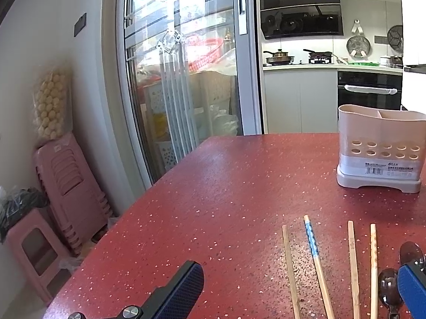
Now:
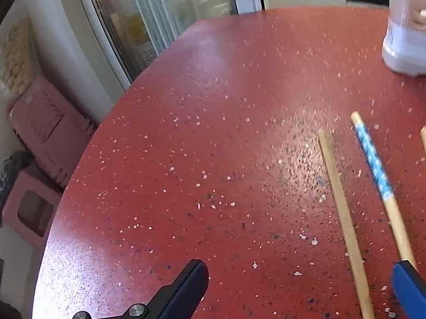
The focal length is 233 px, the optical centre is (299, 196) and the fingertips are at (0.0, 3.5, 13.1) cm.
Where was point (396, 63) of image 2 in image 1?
[344, 181]
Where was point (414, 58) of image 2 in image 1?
[355, 176]
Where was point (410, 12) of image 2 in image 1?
[349, 144]
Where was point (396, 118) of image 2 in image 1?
[333, 218]
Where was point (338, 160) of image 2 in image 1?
[291, 240]
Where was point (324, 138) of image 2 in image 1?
[285, 229]
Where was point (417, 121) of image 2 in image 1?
[348, 218]
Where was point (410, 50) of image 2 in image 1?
[352, 170]
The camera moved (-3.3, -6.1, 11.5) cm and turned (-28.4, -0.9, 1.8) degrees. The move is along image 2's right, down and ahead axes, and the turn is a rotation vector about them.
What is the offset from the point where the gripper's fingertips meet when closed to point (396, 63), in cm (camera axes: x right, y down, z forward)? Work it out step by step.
Match in image 1: (344, 181)
Lens distortion: too large to triangulate
Estimated depth ~ 21.5 cm
Right of the camera ~ 11.0 cm
Down from the camera ~ -15.0 cm
From the fingertips = (right, down, depth) - fingertips = (11.0, -15.0, 21.5) - (0.0, 3.5, 13.1) = (11.0, -18.5, 8.4) cm
Between the fingers? no
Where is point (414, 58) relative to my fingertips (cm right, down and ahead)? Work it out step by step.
Match in image 1: (355, 176)
Lens distortion: too large to triangulate
Estimated depth ~ 20.1 cm
Right of the camera ~ 12.8 cm
Down from the camera ~ -15.3 cm
From the fingertips = (right, down, depth) - fingertips = (12.8, -15.3, 20.1) - (0.0, 3.5, 13.1) = (12.8, -18.8, 7.0) cm
Between the fingers? no
